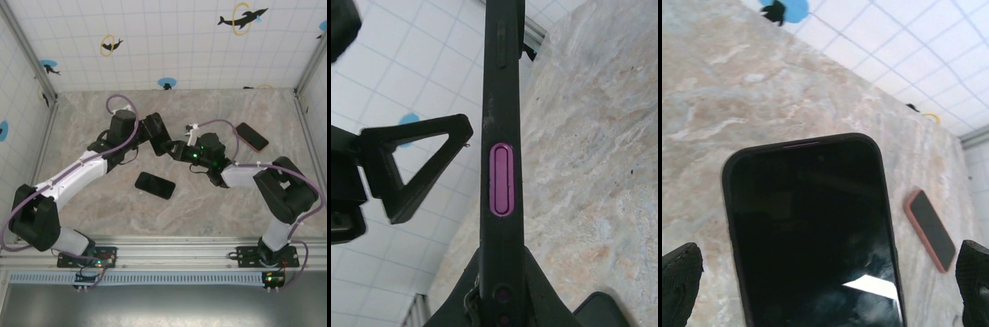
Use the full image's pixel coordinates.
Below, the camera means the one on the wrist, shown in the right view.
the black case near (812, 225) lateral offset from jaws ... 0.3 inches to the left.
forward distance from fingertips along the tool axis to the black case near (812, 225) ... 0.9 inches.
